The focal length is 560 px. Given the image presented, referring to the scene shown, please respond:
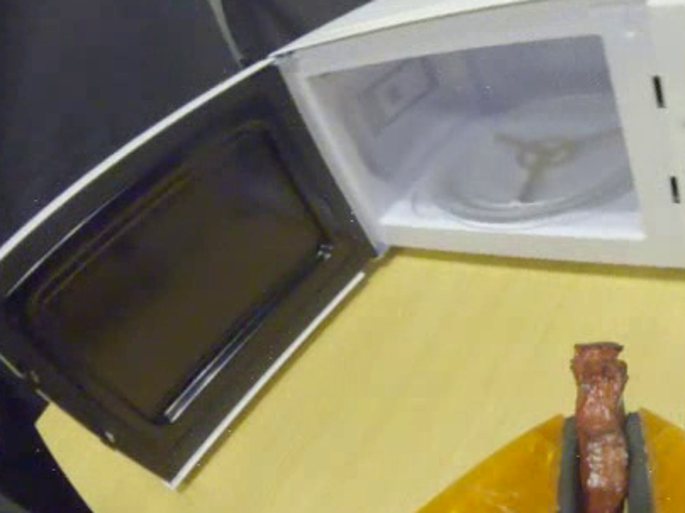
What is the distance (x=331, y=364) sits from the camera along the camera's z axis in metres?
0.481

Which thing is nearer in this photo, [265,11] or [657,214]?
[657,214]

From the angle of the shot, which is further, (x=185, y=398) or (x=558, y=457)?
(x=185, y=398)

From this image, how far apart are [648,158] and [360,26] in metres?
0.249

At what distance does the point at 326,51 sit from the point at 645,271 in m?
0.331

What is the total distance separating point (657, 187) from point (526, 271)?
160 mm

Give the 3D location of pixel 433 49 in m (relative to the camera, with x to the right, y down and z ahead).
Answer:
(0.054, -0.161, 0.348)

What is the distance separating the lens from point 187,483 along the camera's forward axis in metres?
0.447

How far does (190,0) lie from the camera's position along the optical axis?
912 mm

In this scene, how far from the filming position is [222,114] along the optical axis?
443 mm

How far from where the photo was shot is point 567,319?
38.8 centimetres

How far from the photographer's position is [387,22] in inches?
14.29

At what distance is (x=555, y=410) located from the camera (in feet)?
1.082

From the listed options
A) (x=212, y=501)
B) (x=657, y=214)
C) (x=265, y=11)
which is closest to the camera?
(x=657, y=214)

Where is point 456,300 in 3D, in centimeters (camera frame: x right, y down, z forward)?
(10.0, 4.4, 46.9)

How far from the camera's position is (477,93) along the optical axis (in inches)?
25.87

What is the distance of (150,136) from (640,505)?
1.378ft

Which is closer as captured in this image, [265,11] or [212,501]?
[212,501]

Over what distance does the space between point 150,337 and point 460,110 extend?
478mm

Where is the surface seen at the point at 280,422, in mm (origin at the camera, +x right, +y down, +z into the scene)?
(-64, 159, 453)

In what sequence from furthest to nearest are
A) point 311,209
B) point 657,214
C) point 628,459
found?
point 311,209 → point 657,214 → point 628,459

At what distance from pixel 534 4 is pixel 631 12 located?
2.37 inches

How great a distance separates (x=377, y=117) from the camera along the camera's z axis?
1.843ft
